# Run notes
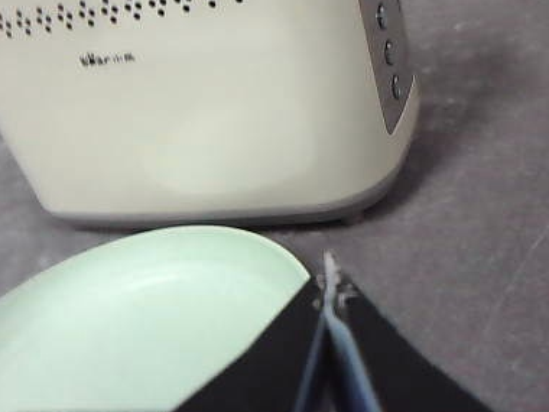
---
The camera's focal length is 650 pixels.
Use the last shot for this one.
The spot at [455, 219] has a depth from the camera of 0.349 m.
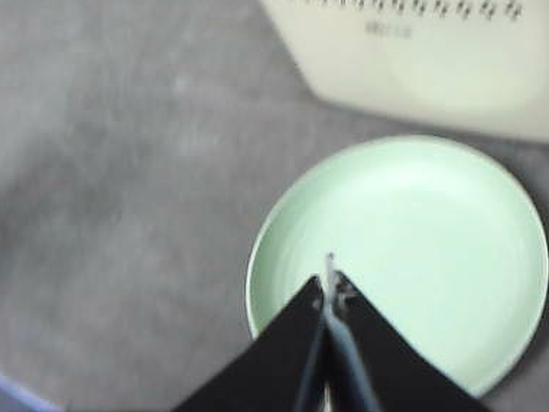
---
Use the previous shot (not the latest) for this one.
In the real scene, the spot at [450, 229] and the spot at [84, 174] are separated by 0.213 m, point to point.
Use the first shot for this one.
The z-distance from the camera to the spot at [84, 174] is 0.393 m.
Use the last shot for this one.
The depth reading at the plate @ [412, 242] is 0.444 m.
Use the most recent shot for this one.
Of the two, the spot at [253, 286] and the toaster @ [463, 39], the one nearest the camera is the toaster @ [463, 39].
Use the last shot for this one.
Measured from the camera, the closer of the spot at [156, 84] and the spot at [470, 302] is the spot at [470, 302].
